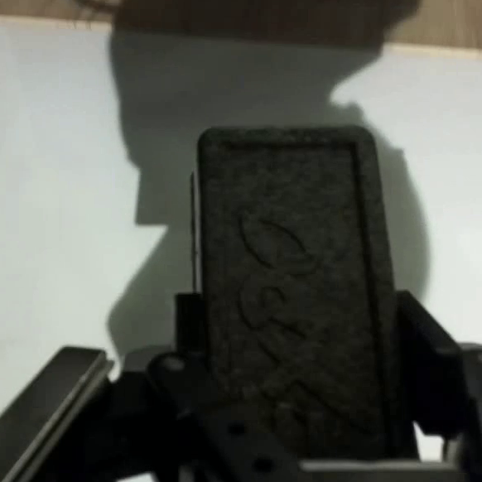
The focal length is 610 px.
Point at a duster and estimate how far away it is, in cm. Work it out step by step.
Location: (299, 193)
Endpoints: (204, 307), (393, 282)
Size in the image = √((393 − 204)² + (307 − 282)²) = 191 px
Actual size ≈ 4.9 cm
Depth = focal length × actual size ÷ size in the image = 610 × 4.9 ÷ 191 = 15.6 cm
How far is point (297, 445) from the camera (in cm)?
14.3
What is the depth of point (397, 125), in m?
0.42
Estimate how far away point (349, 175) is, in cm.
16.7
